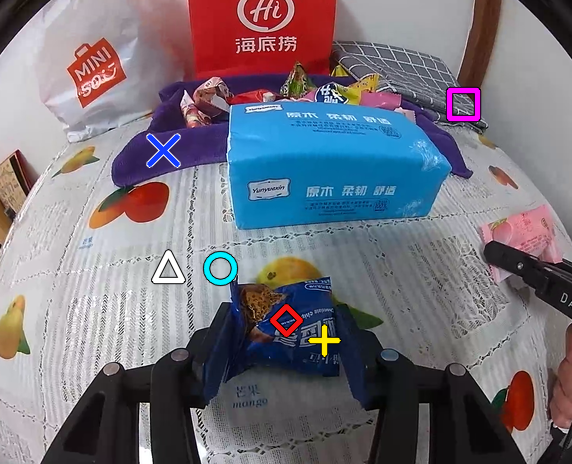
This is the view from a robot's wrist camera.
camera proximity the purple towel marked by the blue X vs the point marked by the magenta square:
The purple towel marked by the blue X
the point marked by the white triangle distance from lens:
5.5 in
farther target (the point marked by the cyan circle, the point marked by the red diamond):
The point marked by the cyan circle
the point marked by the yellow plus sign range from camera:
3.7 in
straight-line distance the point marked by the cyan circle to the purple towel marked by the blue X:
5.0 in
